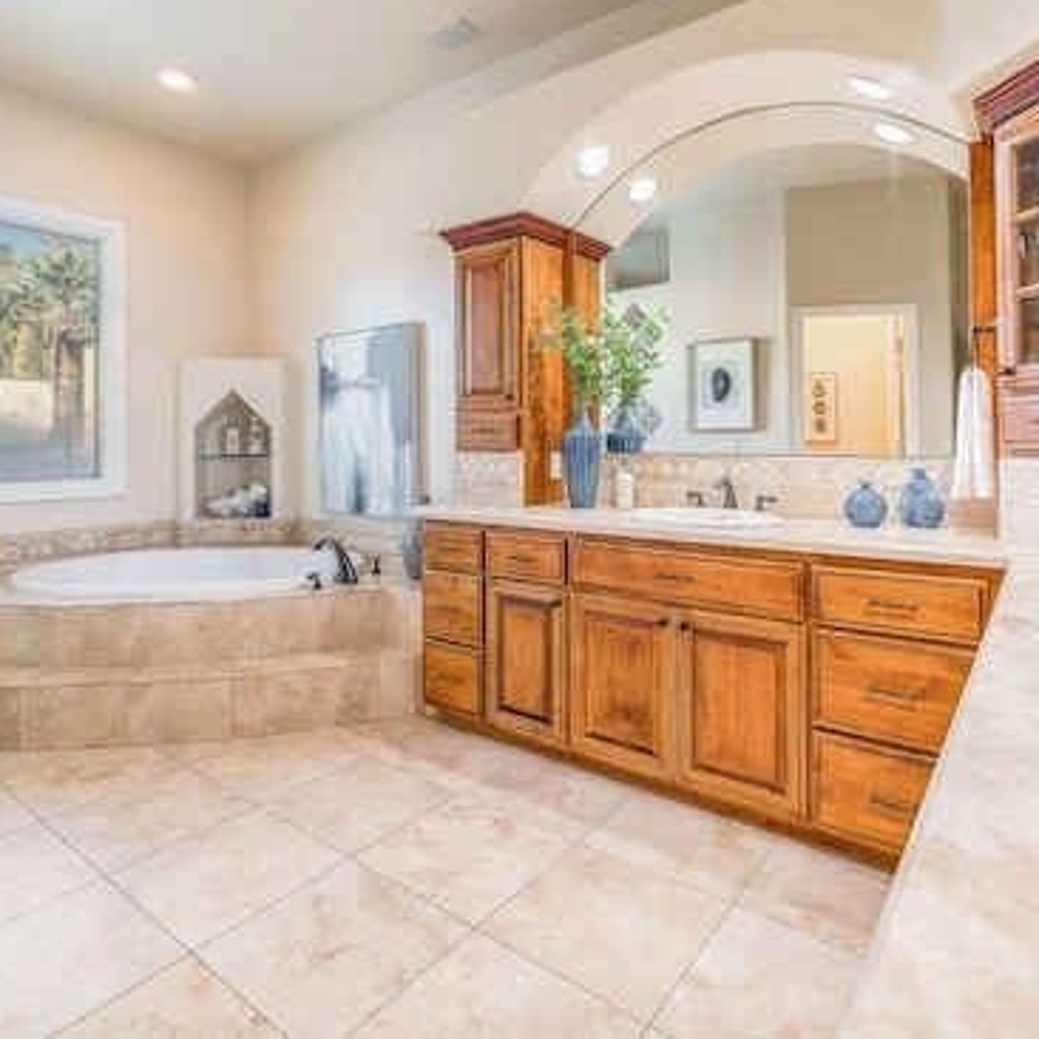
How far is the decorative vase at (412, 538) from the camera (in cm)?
342.0
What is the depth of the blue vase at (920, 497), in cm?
230.5
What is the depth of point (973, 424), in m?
2.119
